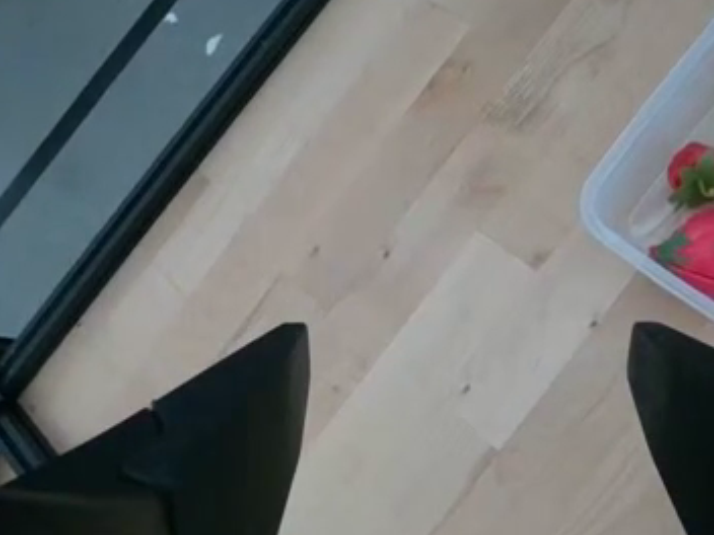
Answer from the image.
does the surface at [92, 315] exceed 0.8m in distance from the camera
Yes or no? -> No
How far is the surface at [270, 519] from the surface at [615, 61]? No need to be exact. -> 0.39m
Compute the depth of the surface at [591, 268] in camera coordinates. No need to be exact. -> 0.38m
